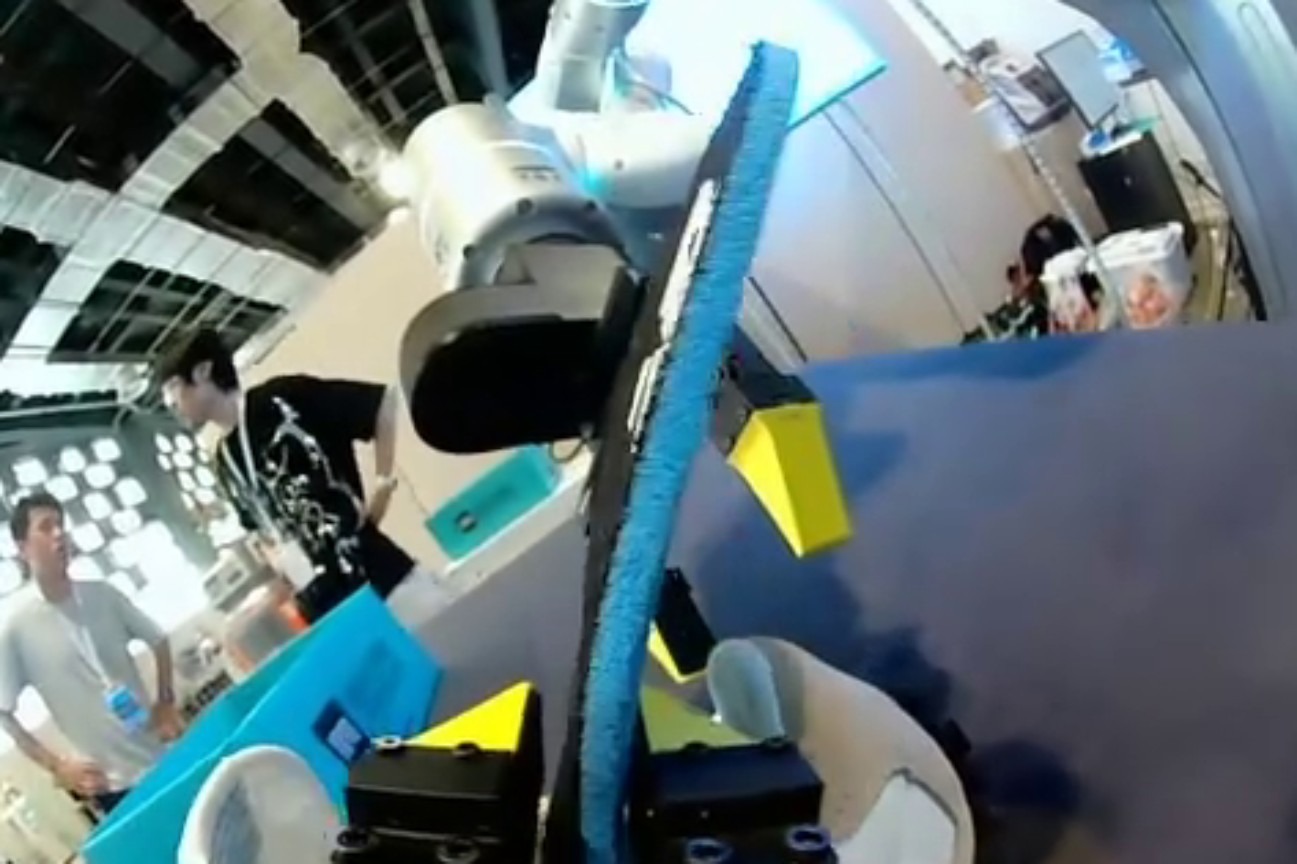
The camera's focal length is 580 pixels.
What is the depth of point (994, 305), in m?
2.10
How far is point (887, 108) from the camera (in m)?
1.94
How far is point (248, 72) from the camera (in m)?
3.15
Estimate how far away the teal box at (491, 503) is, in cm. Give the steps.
Real span ~ 42.4 cm
Opposite edges: (440, 541), (551, 461)
Span in the image = sqrt((551 - 440)**2 + (541 - 461)**2) = 137 px
Depth = focal length * real span / span in the image = 580 * 42.4 / 137 = 179.5 cm
